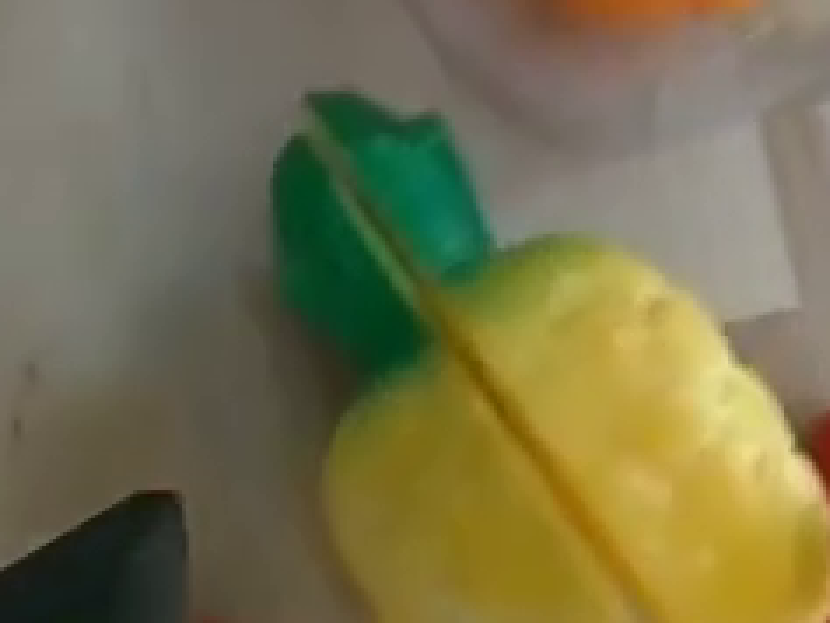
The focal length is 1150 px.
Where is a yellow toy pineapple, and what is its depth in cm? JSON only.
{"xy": [576, 509], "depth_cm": 10.6}
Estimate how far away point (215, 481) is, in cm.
13.8
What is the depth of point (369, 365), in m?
0.125
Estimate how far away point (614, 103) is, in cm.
15.2
